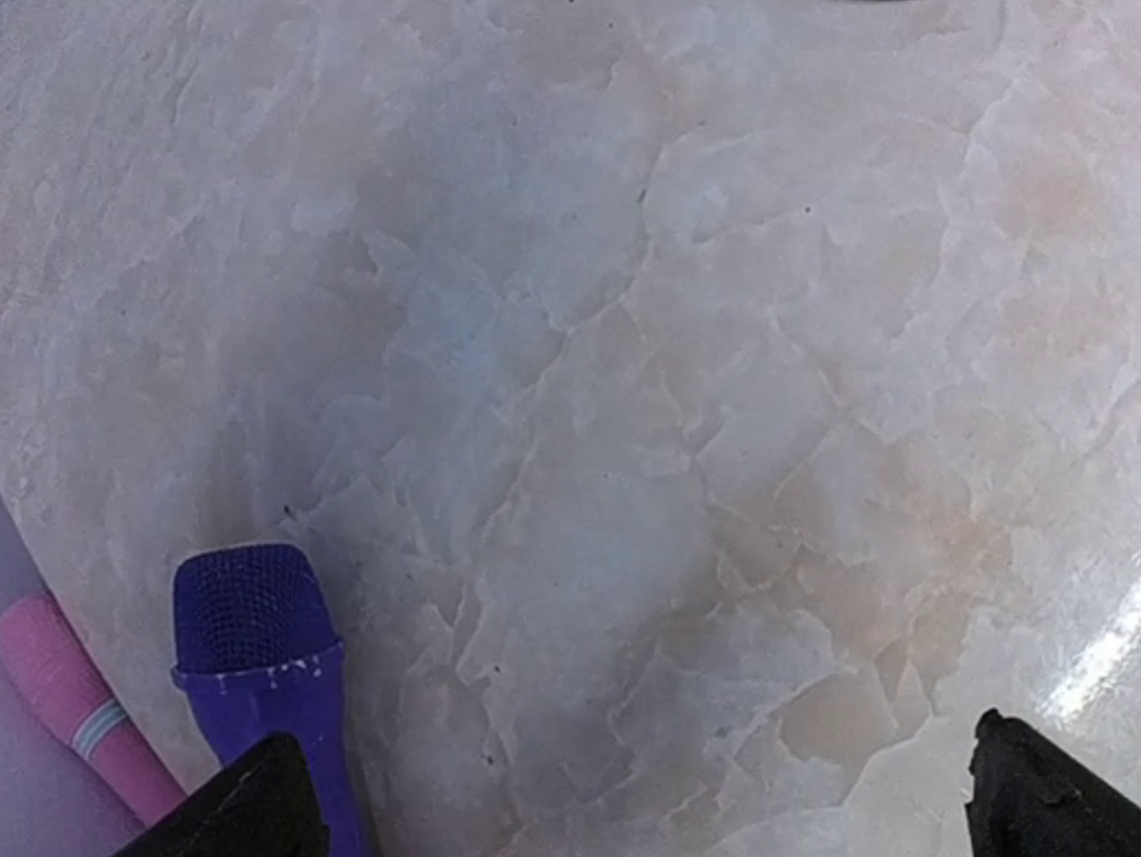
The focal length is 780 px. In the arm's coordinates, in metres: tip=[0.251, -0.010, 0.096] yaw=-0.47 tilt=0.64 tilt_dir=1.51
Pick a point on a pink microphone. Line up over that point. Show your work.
Pink microphone: at (47, 662)
Spot straight below the gripper: (748, 646)
Gap right in the picture ≈ -0.269 m
Gap up in the picture ≈ -0.032 m
Picture right, in the arm's axes = (cos(yaw), sin(yaw)) = (cos(-0.47), sin(-0.47)) = (0.892, -0.453)
Picture up, in the arm's axes = (-sin(yaw), cos(yaw)) = (0.453, 0.892)
Move = gap right · picture right + gap up · picture up = -0.269 · (0.892, -0.453) + (-0.032) · (0.453, 0.892) = (-0.254, 0.093) m
Goal = tip + move = (0.251, -0.010) + (-0.254, 0.093) = (-0.003, 0.083) m
Distance to move = √((-0.254)² + 0.093²) = 0.270 m
Already lined up (within 0.02 m)? 0.270 ≥ 0.02, so no
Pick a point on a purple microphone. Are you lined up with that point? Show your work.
Purple microphone: at (258, 673)
Spot straight below the gripper: (748, 646)
Gap right in the picture ≈ -0.113 m
Gap up in the picture ≈ -0.007 m
Picture right, in the arm's axes = (cos(yaw), sin(yaw)) = (cos(-0.47), sin(-0.47)) = (0.892, -0.453)
Picture up, in the arm's axes = (-sin(yaw), cos(yaw)) = (0.453, 0.892)
Move = gap right · picture right + gap up · picture up = -0.113 · (0.892, -0.453) + (-0.007) · (0.453, 0.892) = (-0.104, 0.045) m
Goal = tip + move = (0.251, -0.010) + (-0.104, 0.045) = (0.147, 0.035) m
Distance to move = √((-0.104)² + 0.045²) = 0.113 m
Lined up (within 0.02 m)? 0.113 ≥ 0.02, so no
